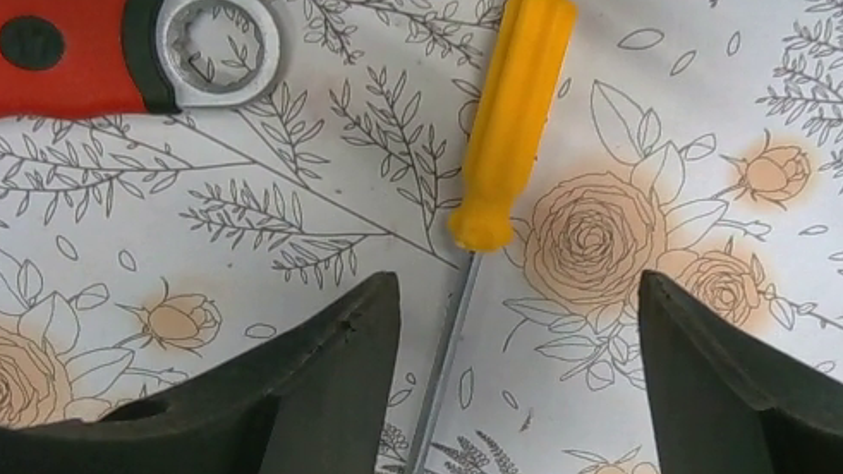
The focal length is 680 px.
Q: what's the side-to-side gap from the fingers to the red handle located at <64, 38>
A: The sideways correction needed to align the end effector with the red handle located at <64, 38> is 4.1 inches to the left.
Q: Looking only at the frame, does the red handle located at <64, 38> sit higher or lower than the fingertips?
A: In the frame, the red handle located at <64, 38> appears higher than the fingertips.
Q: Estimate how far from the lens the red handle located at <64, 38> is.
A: The camera is separated from the red handle located at <64, 38> by 6.1 inches.
